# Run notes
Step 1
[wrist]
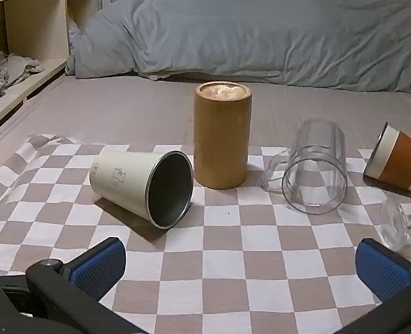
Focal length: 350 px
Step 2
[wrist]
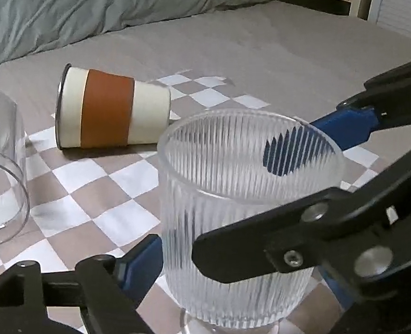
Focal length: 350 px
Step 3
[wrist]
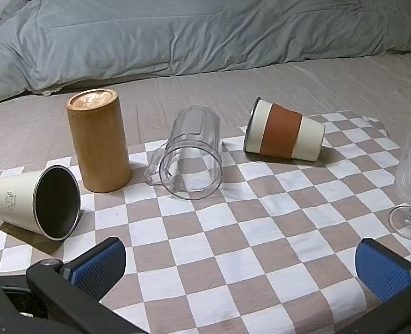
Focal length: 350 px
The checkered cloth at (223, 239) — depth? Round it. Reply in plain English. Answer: Along the camera's viewing axis, the checkered cloth at (223, 239) is 36 centimetres out.
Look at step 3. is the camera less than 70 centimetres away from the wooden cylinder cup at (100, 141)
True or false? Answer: true
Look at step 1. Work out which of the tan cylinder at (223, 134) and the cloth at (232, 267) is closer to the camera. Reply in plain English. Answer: Comparing how far the tan cylinder at (223, 134) and the cloth at (232, 267) are from the camera, the nearer is the cloth.
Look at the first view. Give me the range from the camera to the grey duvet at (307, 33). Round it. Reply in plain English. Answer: Judging by eye, the grey duvet at (307, 33) is 99 centimetres from the camera.
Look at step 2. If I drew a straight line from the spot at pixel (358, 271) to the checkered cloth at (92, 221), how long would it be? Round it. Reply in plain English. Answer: The spot at pixel (358, 271) and the checkered cloth at (92, 221) sit about 22 centimetres from each other.
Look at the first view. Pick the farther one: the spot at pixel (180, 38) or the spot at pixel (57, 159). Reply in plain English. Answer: Checking the spot at pixel (180, 38) against the spot at pixel (57, 159), the farther from the camera turns out to be the spot at pixel (180, 38).
